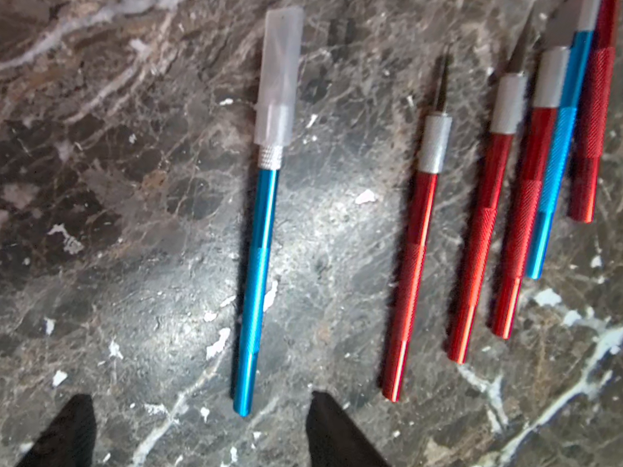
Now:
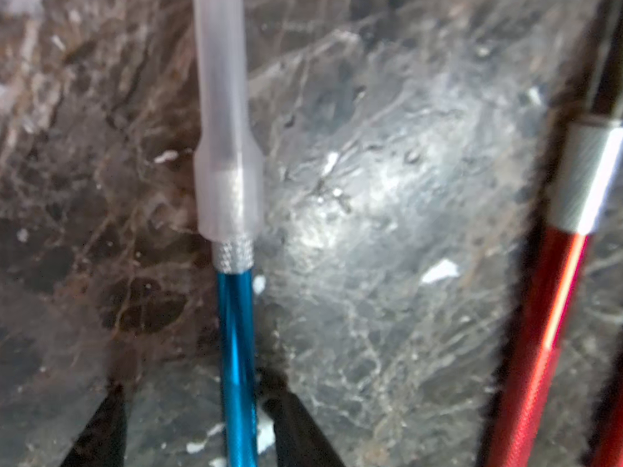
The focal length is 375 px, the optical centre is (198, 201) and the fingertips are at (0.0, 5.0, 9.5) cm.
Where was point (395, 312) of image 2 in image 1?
[340, 221]
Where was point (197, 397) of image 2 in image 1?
[217, 274]
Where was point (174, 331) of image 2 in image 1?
[211, 220]
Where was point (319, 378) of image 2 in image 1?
[294, 266]
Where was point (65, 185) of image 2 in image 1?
[166, 110]
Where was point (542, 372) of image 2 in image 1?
[419, 266]
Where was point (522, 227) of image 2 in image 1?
[406, 174]
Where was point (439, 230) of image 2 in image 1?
[365, 170]
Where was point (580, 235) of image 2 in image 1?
[433, 176]
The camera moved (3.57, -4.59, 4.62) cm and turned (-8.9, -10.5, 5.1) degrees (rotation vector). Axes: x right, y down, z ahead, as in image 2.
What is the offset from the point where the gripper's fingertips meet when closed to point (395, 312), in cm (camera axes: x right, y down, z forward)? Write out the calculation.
In image 1: (340, 221)
Lens distortion: small
Without the rotation = (340, 221) rotated by (8.9, 10.5, -5.1) degrees = (425, 144)
Parallax in y = 144 - 312 = -168 px
Pixels from centre = 144 - 201 = -57 px
Depth = (focal length · move down - pixels from centre · move ahead) / parallax = (375 · (-4.59) - (-57) · 4.62) / (-168) = (-1721.25 - (-263.34)) / (-168) = -1457.91 / (-168) = 8.7 cm
Right of the camera ≈ 4.6 cm
Down from the camera ≈ 2.4 cm
From the fingertips = (right, down, depth) - fingertips = (4.6, 2.4, 8.7) - (0.0, 5.0, 9.5) = (4.6, -2.6, -0.8) cm
Would the fingertips close on that exact spot? no
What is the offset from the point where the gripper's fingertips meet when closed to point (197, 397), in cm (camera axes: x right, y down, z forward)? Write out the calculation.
In image 1: (217, 274)
Lens distortion: small
Without the rotation = (217, 274) rotated by (8.9, 10.5, -5.1) degrees = (290, 211)
Parallax in y = 211 - 397 = -186 px
Pixels from centre = 211 - 201 = 10 px
Depth = (focal length · move down - pixels from centre · move ahead) / parallax = (375 · (-4.59) - 10 · 4.62) / (-186) = (-1721.25 - 46.2) / (-186) = -1767.45 / (-186) = 9.5 cm
Right of the camera ≈ 0.0 cm
Down from the camera ≈ 4.7 cm
From the fingertips = (right, down, depth) - fingertips = (0.0, 4.7, 9.5) - (0.0, 5.0, 9.5) = (0.0, -0.3, 0.0) cm
Would the fingertips close on that exact spot? yes
